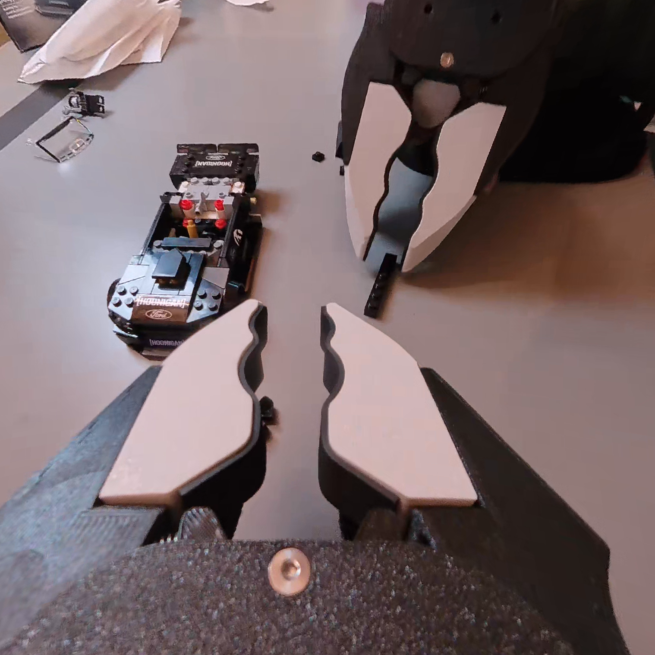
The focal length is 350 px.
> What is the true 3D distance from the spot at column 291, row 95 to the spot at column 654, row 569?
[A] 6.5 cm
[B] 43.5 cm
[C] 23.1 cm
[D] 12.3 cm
B
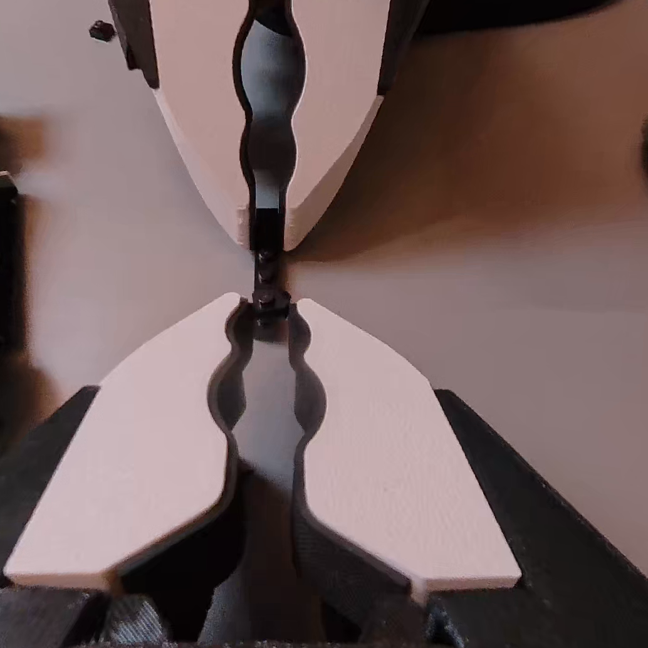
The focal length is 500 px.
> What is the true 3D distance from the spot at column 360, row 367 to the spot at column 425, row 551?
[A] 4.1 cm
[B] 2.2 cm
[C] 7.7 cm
A
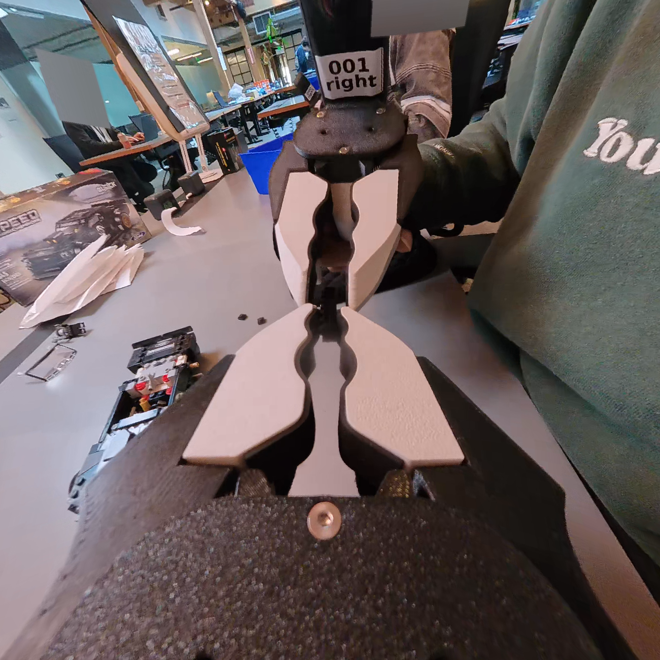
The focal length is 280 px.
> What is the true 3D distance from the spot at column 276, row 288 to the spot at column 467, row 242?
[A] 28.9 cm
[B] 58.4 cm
A
